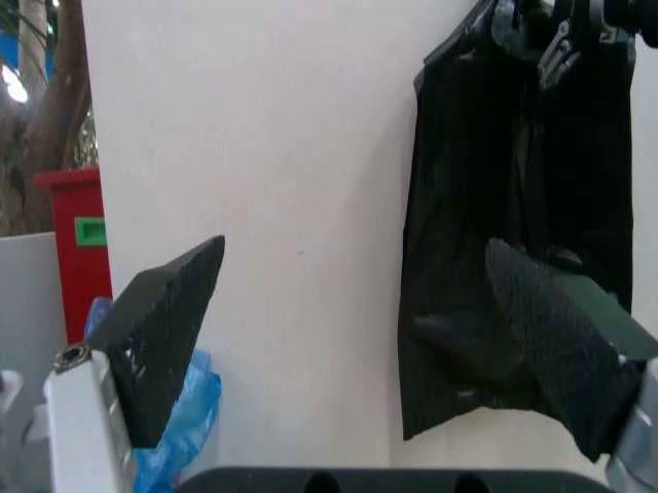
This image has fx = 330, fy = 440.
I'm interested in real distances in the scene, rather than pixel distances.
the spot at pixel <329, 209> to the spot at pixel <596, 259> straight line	36.8 cm
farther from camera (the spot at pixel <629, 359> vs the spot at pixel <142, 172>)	The spot at pixel <142, 172>
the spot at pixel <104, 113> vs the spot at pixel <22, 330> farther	The spot at pixel <22, 330>
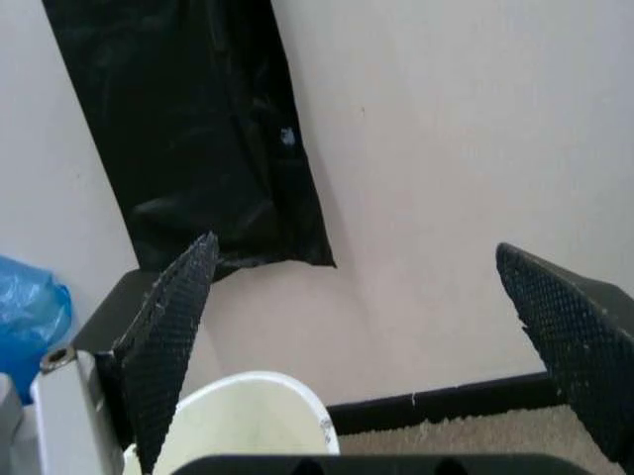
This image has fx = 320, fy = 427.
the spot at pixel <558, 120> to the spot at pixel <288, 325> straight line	46.3 cm
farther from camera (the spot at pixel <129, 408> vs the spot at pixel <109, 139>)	The spot at pixel <109, 139>
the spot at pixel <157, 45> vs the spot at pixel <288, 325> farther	The spot at pixel <288, 325>
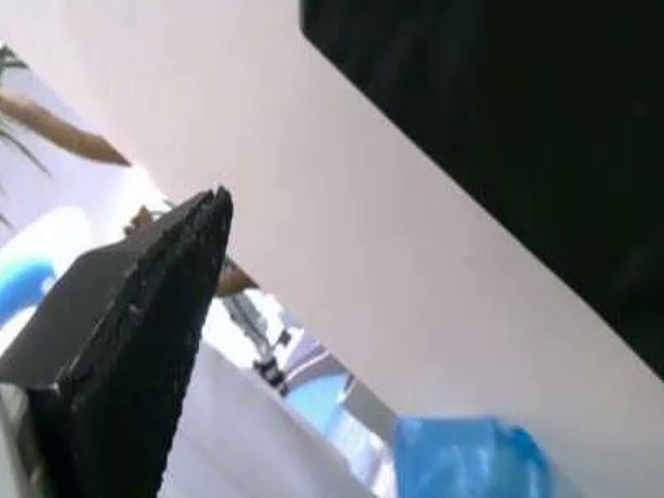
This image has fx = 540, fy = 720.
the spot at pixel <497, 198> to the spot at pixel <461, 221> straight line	14.0 cm
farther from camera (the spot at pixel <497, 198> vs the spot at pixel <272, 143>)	The spot at pixel <272, 143>
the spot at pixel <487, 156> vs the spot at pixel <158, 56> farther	The spot at pixel <158, 56>
